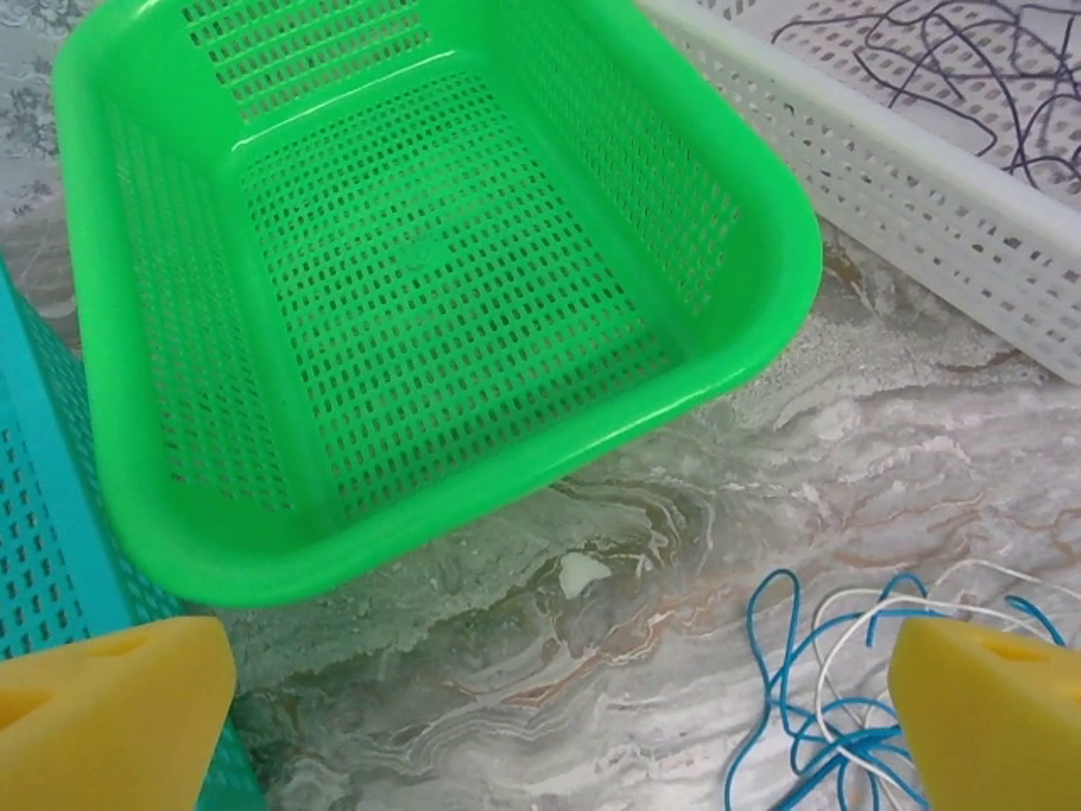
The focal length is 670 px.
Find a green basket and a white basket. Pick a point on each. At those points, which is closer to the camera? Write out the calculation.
Green basket: at (411, 252), depth ≈ 37.0 cm
White basket: at (963, 227), depth ≈ 24.7 cm
Compare the depths: 24.7 < 37.0
Answer: white basket
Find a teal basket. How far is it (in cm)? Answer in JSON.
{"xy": [110, 595], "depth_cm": 19.5}
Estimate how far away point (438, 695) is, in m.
0.27
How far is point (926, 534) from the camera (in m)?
0.27
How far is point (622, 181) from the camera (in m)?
0.33
